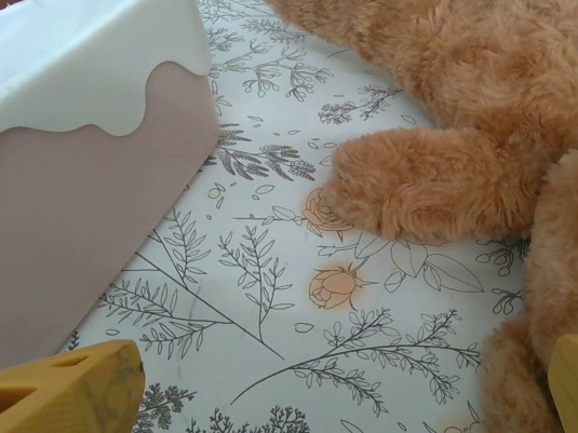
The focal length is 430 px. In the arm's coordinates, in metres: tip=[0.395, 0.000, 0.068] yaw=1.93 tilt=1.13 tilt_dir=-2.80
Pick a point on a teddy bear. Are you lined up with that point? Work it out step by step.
Teddy bear: at (547, 68)
Going straight down, the gripper lands at: (340, 422)
Gap right in the image: about 0.073 m
Gap up in the image: about 0.102 m
Image right, in the arm's axes = (cos(yaw), sin(yaw)) = (cos(1.93), sin(1.93)) = (-0.352, 0.936)
Image up, in the arm's axes = (-sin(yaw), cos(yaw)) = (-0.936, -0.352)
Move = gap right * image right + gap up * image up = 0.073 * (-0.352, 0.936) + 0.102 * (-0.936, -0.352) = (-0.121, 0.032) m
Target = tip + move = (0.395, 0.000) + (-0.121, 0.032) = (0.274, 0.032) m
Distance to move = sqrt((-0.121)^2 + 0.032^2) = 0.125 m
Lined up (within 0.02 m)? 0.125 >= 0.02, so no
